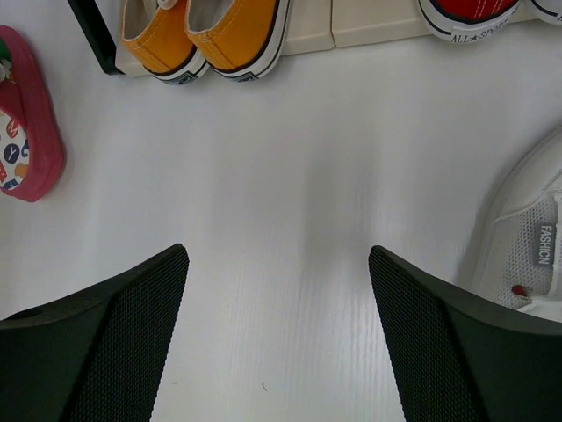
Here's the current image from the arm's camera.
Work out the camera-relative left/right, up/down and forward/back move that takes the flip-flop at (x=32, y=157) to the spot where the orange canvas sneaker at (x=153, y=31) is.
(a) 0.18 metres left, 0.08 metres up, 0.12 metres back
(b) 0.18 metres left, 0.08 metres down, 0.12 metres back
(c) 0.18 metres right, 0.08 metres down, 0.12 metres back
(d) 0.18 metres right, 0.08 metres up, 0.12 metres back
(d)
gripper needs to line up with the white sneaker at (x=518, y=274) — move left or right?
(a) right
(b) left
(a)
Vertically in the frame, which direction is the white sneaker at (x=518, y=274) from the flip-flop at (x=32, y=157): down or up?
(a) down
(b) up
(a)
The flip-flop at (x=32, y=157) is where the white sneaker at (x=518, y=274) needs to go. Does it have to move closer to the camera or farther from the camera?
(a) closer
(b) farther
(b)
